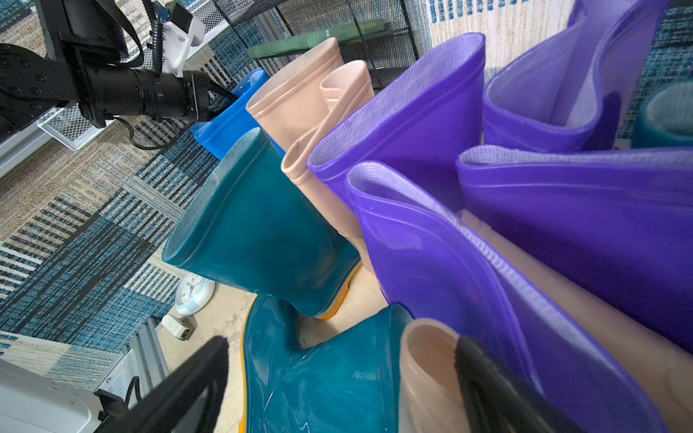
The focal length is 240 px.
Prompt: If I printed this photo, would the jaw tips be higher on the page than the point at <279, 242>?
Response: No.

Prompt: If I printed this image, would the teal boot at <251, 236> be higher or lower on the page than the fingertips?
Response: In the image, the teal boot at <251, 236> appears higher than the fingertips.

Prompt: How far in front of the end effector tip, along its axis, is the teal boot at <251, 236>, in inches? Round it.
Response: About 7 inches.

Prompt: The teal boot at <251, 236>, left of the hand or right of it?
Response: I'd say left.

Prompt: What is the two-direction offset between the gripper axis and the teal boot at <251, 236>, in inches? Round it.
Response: It's 4 inches to the left and 2 inches down.

